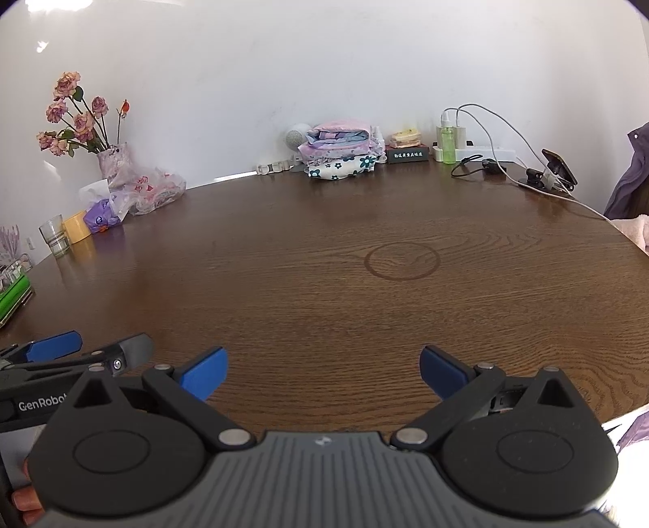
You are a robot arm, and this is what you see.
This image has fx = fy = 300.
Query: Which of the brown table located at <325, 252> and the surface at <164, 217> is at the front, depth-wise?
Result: The brown table located at <325, 252>
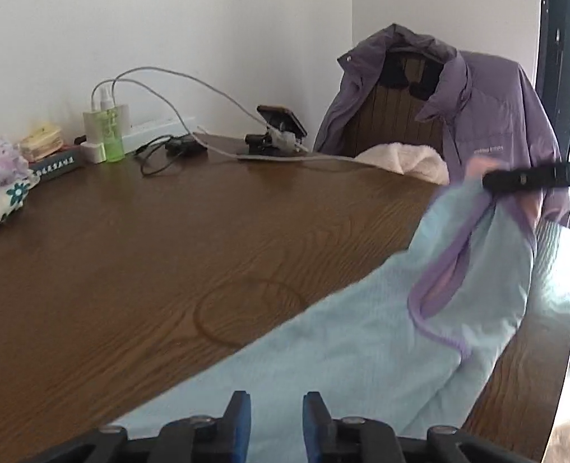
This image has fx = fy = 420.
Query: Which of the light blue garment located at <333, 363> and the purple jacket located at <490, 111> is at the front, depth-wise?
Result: The light blue garment
